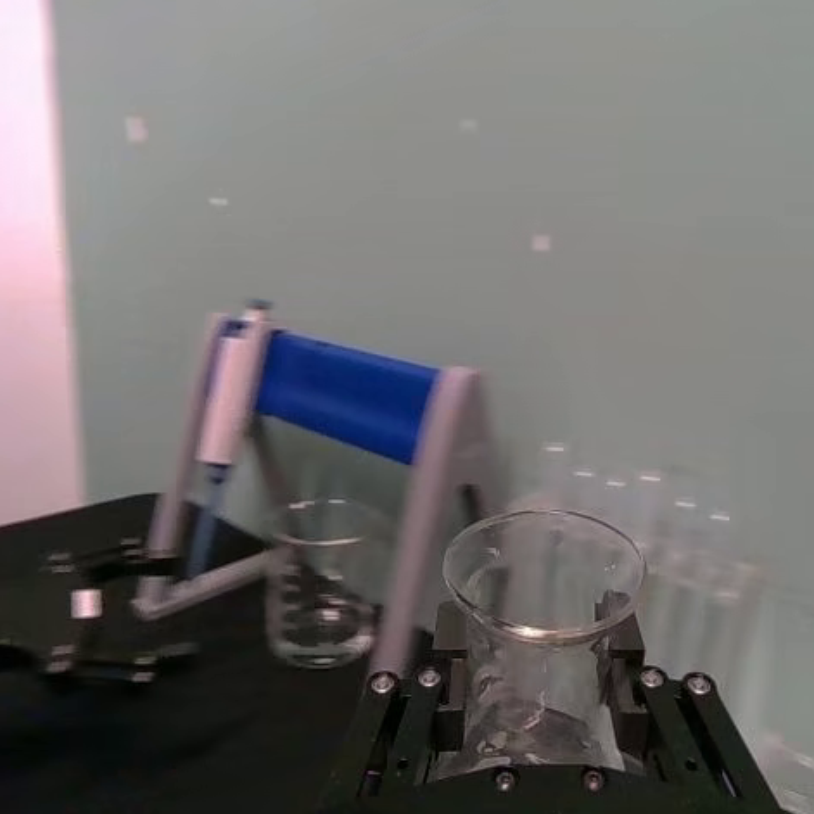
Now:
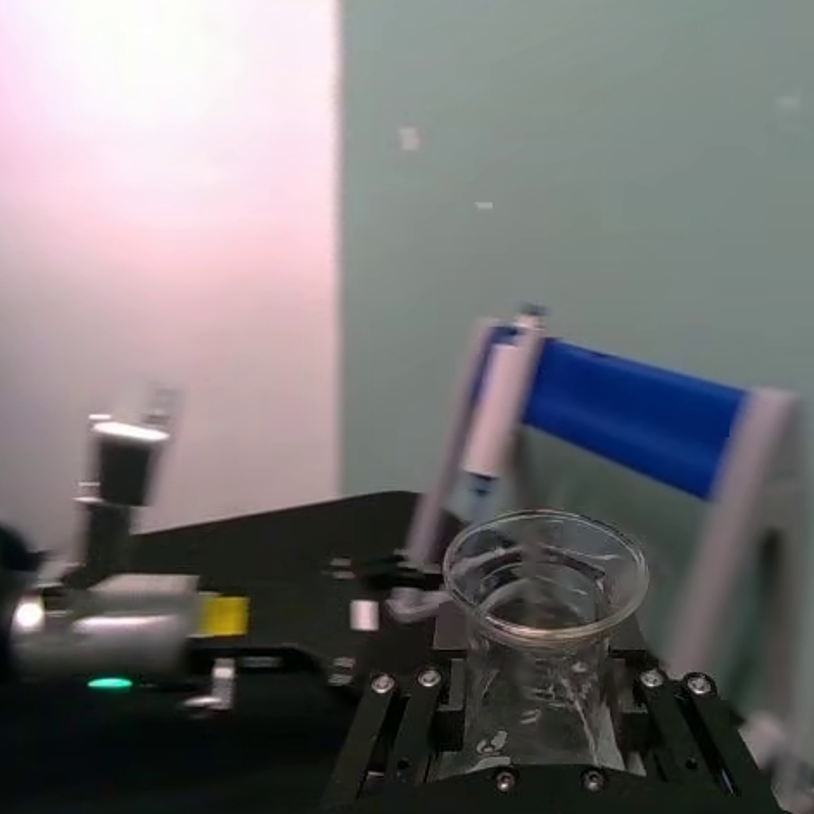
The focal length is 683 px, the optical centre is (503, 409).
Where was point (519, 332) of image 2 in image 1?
[246, 326]
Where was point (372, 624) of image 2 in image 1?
[95, 611]
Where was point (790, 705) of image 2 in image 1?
hidden
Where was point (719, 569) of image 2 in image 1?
[423, 522]
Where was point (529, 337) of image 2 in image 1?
[256, 330]
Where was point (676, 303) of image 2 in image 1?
[395, 295]
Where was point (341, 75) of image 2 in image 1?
[52, 52]
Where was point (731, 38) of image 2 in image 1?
[424, 63]
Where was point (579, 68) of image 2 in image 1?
[298, 74]
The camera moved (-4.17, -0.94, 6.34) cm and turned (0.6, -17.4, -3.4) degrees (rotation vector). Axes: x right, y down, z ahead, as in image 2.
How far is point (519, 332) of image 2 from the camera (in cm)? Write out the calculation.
Match in image 1: (246, 326)
Lens distortion: small
Corrected for the turn = (246, 326) rotated by (-0.6, 17.4, 3.4) degrees = (469, 330)
Disparity in x = 469 − 519 = -50 px
Pixels from centre = 469 − 503 = -34 px
Depth = (focal length × move right − pixels from centre × move ahead) / disparity = (683 × (-4.17) − (-34) × 6.34) / (-50) = (-2848.11 − (-215.56)) / (-50) = -2632.55 / (-50) = 52.7 cm
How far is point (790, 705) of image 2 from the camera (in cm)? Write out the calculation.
Match in image 1: hidden, so can't triangulate
Depth by eye ≈ 47.2 cm
